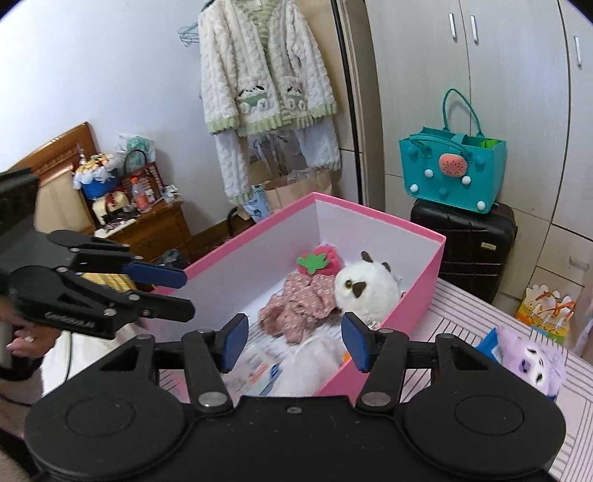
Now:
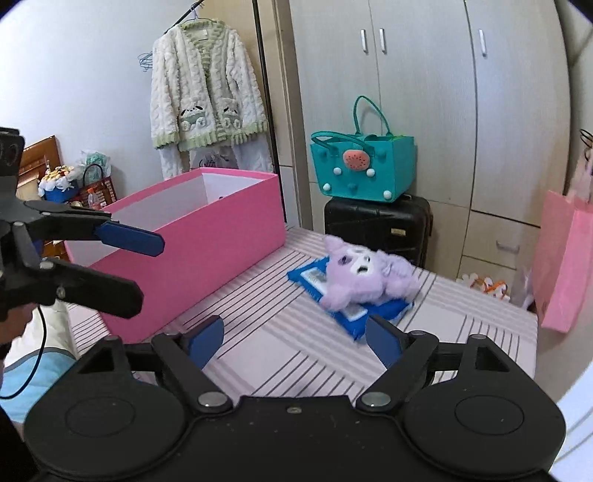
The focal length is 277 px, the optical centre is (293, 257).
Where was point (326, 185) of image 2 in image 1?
[414, 187]
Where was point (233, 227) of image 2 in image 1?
[405, 317]
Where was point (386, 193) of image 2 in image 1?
[480, 204]
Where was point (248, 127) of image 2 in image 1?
[315, 109]
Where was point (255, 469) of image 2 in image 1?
on the gripper
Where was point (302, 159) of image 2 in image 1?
[376, 147]
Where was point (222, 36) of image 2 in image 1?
[279, 7]
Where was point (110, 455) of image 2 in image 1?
on the gripper
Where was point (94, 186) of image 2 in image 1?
[137, 174]
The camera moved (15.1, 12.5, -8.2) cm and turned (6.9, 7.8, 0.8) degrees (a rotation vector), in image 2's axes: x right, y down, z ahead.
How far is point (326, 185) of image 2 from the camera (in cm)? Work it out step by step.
Match in image 1: (414, 187)
Lens distortion: too large to triangulate
Depth by eye ≈ 95.0 cm
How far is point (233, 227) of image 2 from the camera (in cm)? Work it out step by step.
Match in image 1: (405, 317)
Lens distortion: too large to triangulate
Depth by eye ≈ 33.7 cm
